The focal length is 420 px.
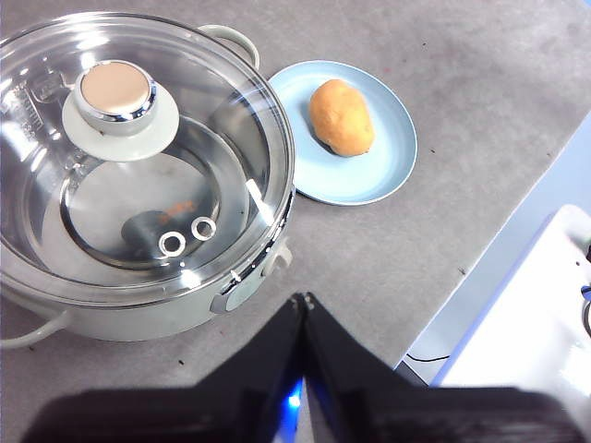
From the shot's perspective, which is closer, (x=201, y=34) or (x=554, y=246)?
(x=201, y=34)

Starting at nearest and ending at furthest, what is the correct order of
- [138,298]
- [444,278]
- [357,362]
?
[357,362], [138,298], [444,278]

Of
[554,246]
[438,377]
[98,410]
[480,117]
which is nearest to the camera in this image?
[98,410]

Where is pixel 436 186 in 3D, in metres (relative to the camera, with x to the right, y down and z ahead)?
(0.166, -0.044, 0.521)

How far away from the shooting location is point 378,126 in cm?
52.9

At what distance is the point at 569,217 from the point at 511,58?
0.870ft

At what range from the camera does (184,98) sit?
1.260 feet

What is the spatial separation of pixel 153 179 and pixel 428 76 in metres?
0.418

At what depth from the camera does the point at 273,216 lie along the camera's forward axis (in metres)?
0.310

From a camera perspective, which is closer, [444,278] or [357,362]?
[357,362]

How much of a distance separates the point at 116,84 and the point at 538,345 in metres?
0.481

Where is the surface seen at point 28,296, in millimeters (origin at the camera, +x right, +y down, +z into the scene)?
(-169, 46, 259)

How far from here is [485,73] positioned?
62.2cm

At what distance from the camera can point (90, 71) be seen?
0.840 feet

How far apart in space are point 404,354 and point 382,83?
0.333m

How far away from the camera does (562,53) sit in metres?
0.683

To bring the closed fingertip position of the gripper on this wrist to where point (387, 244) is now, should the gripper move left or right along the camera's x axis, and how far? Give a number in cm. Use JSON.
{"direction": "right", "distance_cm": 9.6}

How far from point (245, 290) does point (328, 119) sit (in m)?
0.229

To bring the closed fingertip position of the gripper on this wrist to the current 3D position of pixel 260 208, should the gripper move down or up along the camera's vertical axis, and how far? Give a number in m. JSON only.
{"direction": "up", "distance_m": 0.037}

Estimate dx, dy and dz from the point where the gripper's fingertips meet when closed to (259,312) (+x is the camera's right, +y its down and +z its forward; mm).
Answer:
(-42, 63, 281)

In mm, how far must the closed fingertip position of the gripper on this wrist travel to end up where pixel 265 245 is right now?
172

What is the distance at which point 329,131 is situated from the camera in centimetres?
46.8

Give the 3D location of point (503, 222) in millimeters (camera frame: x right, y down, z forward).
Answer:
(248, 1, 519)

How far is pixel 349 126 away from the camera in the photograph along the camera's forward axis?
462 mm

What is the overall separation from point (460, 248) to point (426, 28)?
352 millimetres

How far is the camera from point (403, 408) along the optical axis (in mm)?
54

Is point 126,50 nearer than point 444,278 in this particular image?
Yes
